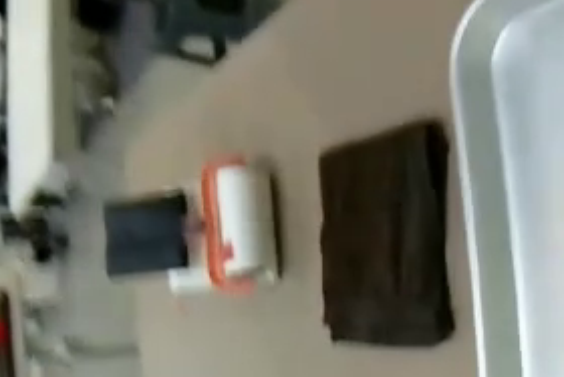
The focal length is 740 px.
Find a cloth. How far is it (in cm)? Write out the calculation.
Location: (387, 295)
Opposite edges: (382, 135), (389, 345)
Size in the image = √((389 − 382)² + (345 − 135)²) = 210 px
Physical size ≈ 16.5 cm
Distance = focal length × physical size ÷ size in the image = 740 × 16.5 ÷ 210 = 58.1 cm
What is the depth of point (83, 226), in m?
4.488
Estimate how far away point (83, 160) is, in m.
4.439
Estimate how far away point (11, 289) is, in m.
2.213
